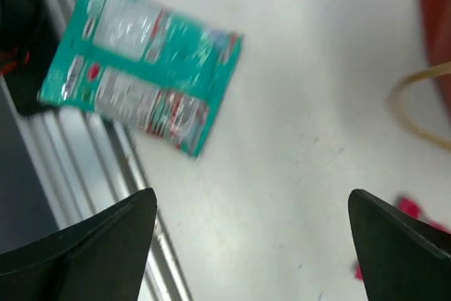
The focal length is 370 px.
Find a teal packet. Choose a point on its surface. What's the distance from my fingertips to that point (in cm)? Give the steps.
Where the fingertips would meet: pixel (251, 195), depth ≈ 14.9 cm
Teal packet: pixel (135, 62), depth ≈ 36.9 cm
Ahead = object depth - fingertip depth = 36.9 - 14.9 = 22.0 cm
Right of the fingertips ≈ -12.0 cm
Down from the fingertips ≈ -10.8 cm
Straight-line distance = √(ahead² + right² + down²) = √(22.0² + (-12.0)² + (-10.8)²) = 27.3 cm
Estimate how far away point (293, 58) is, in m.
0.388
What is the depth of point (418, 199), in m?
0.396
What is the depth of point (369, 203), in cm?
12.1
